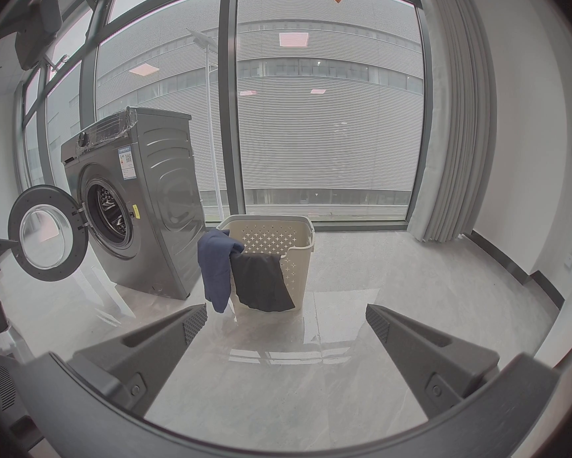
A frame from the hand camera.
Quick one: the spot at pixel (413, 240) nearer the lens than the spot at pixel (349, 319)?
No
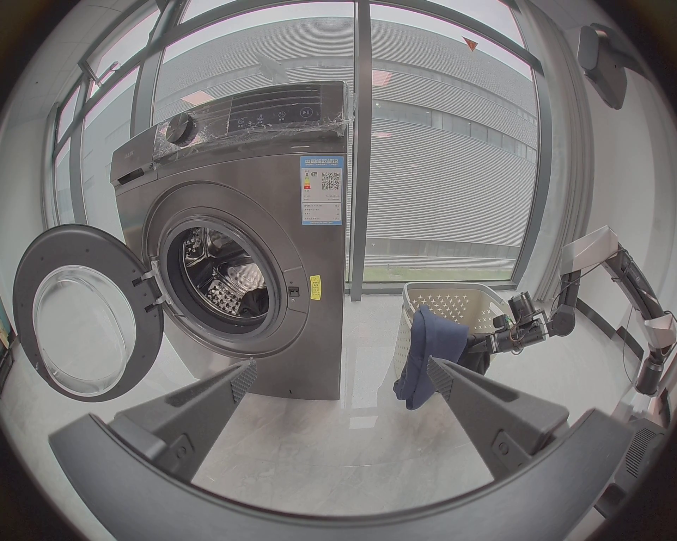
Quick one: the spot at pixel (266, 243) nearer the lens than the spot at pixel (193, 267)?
Yes
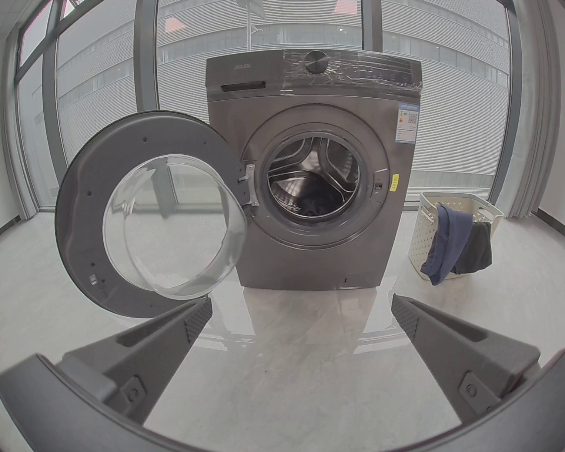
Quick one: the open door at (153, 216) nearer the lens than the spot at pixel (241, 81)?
Yes
